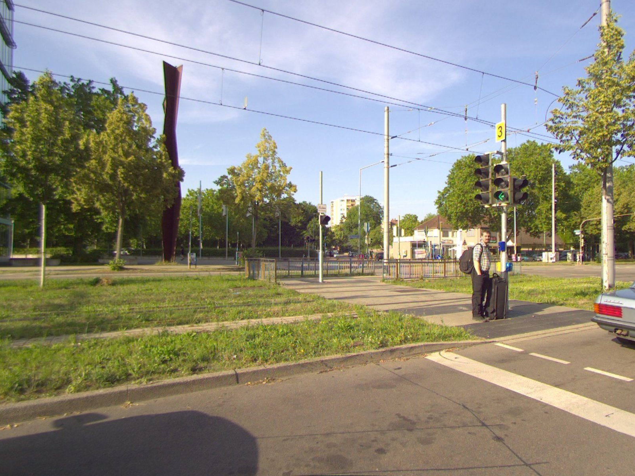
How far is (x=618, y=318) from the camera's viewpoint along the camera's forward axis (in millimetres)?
4783

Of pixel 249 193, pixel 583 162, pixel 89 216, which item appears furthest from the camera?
pixel 89 216

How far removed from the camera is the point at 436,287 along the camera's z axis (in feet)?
42.7

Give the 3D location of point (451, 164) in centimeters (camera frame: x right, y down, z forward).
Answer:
(2177, -1147, 6196)

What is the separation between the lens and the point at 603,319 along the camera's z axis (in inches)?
204

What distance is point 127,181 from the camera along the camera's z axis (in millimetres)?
25555

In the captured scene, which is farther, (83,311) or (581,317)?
(83,311)

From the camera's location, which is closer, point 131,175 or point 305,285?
point 305,285

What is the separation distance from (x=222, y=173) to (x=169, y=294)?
848 inches

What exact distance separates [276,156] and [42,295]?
77.5 feet

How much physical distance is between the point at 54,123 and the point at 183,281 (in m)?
6.49

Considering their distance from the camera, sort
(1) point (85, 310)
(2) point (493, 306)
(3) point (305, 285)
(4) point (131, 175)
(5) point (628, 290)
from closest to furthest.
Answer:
(5) point (628, 290), (2) point (493, 306), (1) point (85, 310), (3) point (305, 285), (4) point (131, 175)

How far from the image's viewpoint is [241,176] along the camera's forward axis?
29.5 metres

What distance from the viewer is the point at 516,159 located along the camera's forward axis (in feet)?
169

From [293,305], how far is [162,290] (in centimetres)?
509

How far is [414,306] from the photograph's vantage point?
8.55 meters

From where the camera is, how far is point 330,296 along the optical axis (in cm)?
1044

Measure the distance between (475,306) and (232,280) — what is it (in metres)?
9.55

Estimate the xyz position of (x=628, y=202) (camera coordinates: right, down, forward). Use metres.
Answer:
(41.21, -4.56, 49.40)

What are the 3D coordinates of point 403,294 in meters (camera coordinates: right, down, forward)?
(2.49, 1.55, 11.10)

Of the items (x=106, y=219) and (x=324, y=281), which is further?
(x=106, y=219)

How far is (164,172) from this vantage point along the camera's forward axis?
26.3 meters

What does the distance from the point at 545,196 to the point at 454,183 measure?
1291 cm
